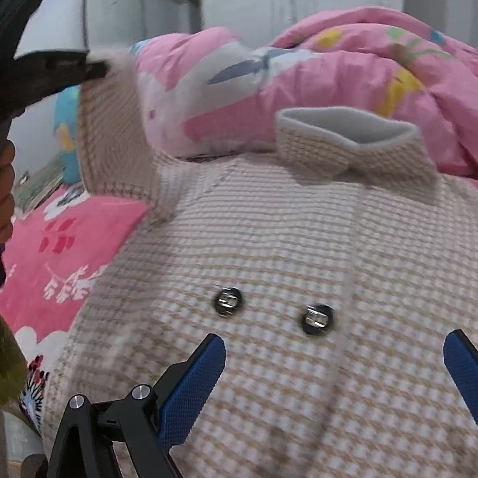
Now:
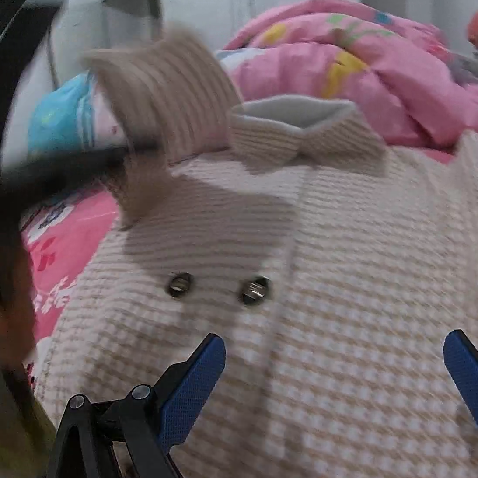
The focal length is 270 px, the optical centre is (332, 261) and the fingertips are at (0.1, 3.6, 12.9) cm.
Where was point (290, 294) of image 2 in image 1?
[354, 326]
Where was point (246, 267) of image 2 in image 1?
[304, 290]
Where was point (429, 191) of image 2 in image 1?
out of view
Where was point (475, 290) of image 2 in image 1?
out of view
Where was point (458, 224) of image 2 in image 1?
out of view
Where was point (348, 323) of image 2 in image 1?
[410, 361]
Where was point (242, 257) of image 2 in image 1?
[299, 279]
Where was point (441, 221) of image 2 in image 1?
out of view
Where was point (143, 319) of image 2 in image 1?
[185, 336]
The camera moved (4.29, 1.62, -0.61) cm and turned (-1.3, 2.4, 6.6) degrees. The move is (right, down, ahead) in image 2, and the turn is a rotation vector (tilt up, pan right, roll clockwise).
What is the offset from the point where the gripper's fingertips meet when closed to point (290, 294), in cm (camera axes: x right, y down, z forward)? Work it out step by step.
Match in image 1: (354, 326)
Lens distortion: small
Corrected for the turn = (354, 326) rotated by (1.3, -2.4, -6.6) degrees = (349, 317)
Disparity in x = 349 - 290 = 59 px
Pixels from centre = 349 - 332 = 17 px
Depth = (focal length * move right - pixels from centre * move ahead) / disparity = (270 * 4.29 - 17 * (-0.61)) / 59 = (1158.3 - (-10.37)) / 59 = 1168.67 / 59 = 19.8 cm
Right of the camera = (x - centre x) * depth / focal length = (290 - 332) * 19.8 / 270 = -3.1 cm
Down from the camera = (y - centre y) * depth / focal length = (294 - 261) * 19.8 / 270 = 2.4 cm
Offset = (right, down, depth) - fingertips = (-3.1, 2.4, 19.8) - (0.1, 3.6, 12.9) = (-3.2, -1.2, 6.9) cm
Would closing now pinch that exact spot? no
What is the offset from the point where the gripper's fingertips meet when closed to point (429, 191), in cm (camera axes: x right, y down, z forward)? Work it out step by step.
Match in image 1: out of view, so can't triangulate
Depth by eye ≈ 28.7 cm
Right of the camera ≈ 11.1 cm
Down from the camera ≈ -7.9 cm
Offset = (right, down, depth) - fingertips = (11.1, -7.9, 28.7) - (0.1, 3.6, 12.9) = (11.0, -11.5, 15.8) cm
Would closing now pinch that exact spot? no
